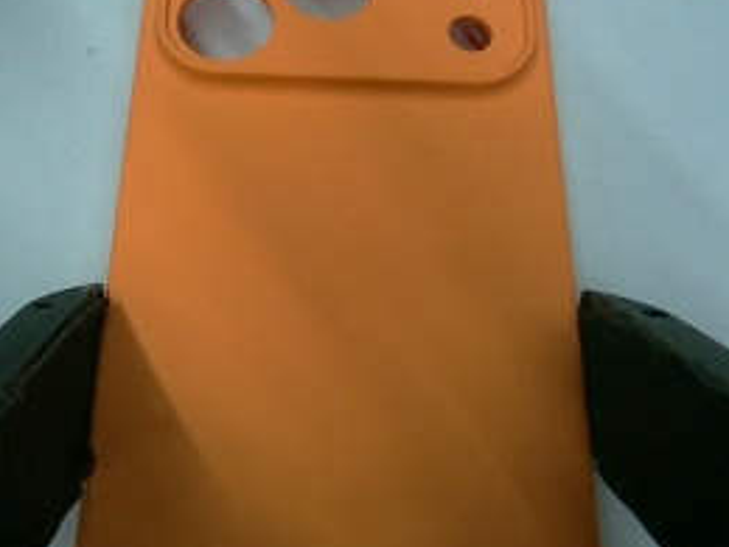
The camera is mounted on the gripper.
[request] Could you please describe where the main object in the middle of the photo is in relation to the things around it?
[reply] The orange phone case is between the two dark gripper fingers, above a whitish surface.
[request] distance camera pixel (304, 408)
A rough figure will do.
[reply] It's roughly 3 in from the lens.
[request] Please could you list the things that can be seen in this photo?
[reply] An orange phone case, two dark gripper fingers, a whitish surface
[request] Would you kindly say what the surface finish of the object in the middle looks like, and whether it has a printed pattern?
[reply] Smooth and matte, with no printed pattern
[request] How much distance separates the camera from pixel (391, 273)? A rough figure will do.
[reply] Estimated at 3 in.
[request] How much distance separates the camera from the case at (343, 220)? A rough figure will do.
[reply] Estimated at 3 in.
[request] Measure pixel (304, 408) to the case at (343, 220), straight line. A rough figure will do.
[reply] 1 in
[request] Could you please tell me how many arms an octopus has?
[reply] Eight arms
